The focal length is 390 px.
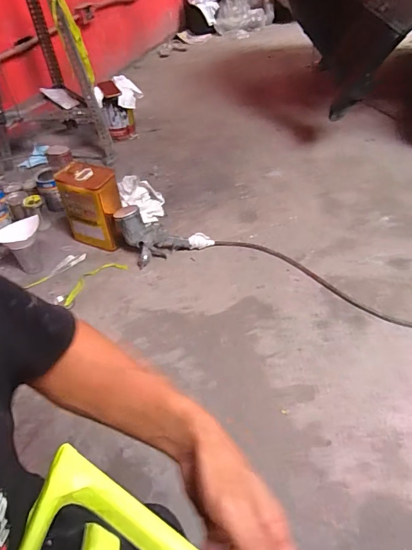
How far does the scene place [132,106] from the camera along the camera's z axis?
167.6 cm

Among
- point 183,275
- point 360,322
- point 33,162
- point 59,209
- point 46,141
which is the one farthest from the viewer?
point 46,141

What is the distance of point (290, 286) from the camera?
3.660 ft

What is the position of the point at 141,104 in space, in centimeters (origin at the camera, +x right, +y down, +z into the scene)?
(-34.3, -90.6, 203.5)

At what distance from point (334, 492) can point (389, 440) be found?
0.158 m

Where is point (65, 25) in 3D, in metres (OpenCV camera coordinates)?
(-0.495, -0.880, 1.331)

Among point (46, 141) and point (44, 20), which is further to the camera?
point (46, 141)

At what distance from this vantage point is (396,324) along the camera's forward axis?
101.4 centimetres

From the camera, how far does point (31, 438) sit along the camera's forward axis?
1.624ft

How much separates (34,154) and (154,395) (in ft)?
5.048

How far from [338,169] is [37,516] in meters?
1.515

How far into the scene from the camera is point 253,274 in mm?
1161

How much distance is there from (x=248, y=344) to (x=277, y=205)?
0.601 meters

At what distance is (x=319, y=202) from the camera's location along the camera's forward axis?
1.381m

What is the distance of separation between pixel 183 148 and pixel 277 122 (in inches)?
19.17

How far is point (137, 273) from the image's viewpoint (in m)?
1.187

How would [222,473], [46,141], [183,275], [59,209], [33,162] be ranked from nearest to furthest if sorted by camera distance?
[222,473] < [183,275] < [59,209] < [33,162] < [46,141]

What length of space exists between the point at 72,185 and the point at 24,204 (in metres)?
0.257

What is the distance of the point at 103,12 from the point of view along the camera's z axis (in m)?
2.101

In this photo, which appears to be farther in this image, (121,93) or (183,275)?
(121,93)

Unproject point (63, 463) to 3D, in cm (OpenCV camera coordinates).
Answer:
(-9.2, 12.0, 26.1)

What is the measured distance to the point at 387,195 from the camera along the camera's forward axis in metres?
1.387

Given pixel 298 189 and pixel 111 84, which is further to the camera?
pixel 111 84
